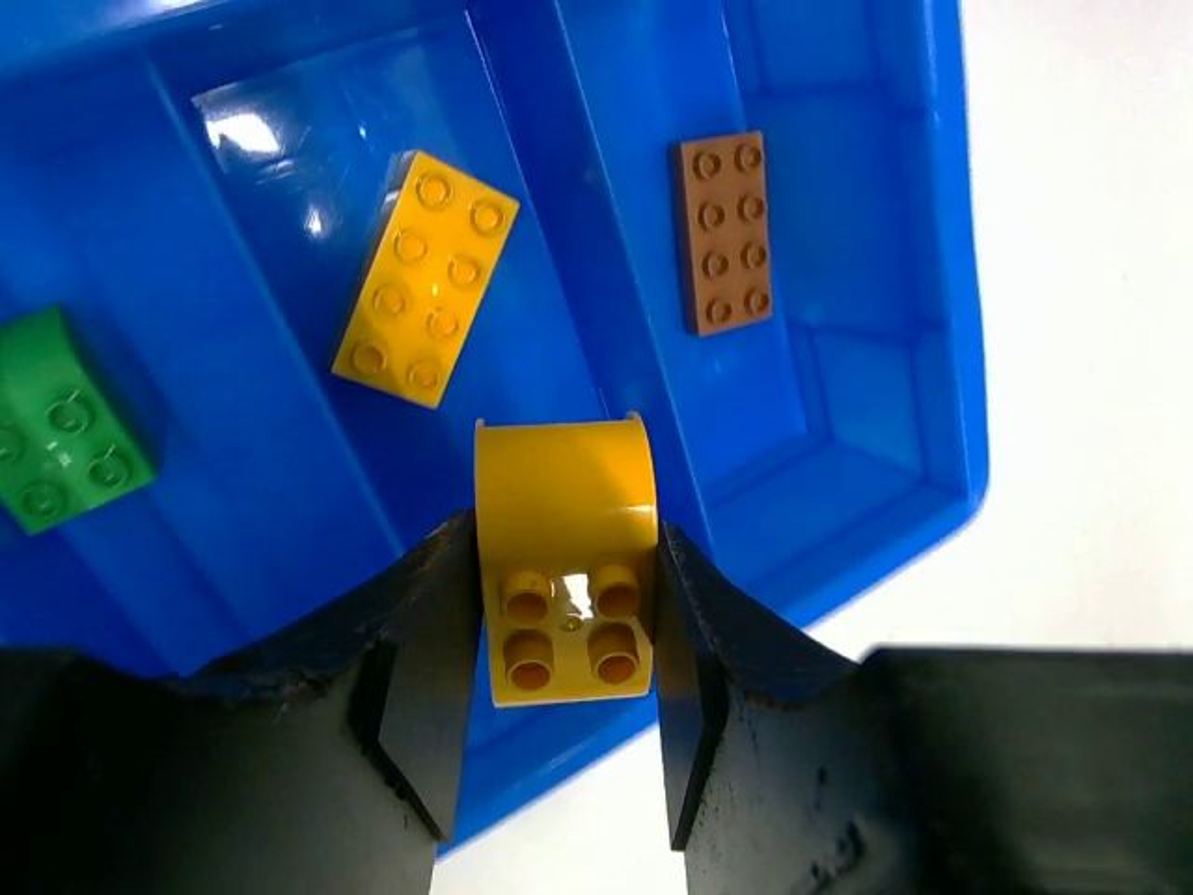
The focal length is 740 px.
- Which is farther out, the green brick near (71, 457) or the brown brick near (718, 172)? Format: JSON
- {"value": "brown brick"}
- Is the yellow lego near (450, 224) more than 1.3 centimeters in width? Format: JSON
- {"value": true}
- What length does the yellow lego near (450, 224) have, in cm? Format: JSON
- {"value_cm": 6.2}
- Give me the longest visible dimension of the brown brick near (718, 172). I need it in cm. Format: JSON
- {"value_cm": 6.2}
- how far is the green brick near (71, 457) from the brown brick near (718, 172) in real life
I need it in cm. Format: JSON
- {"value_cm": 20.0}
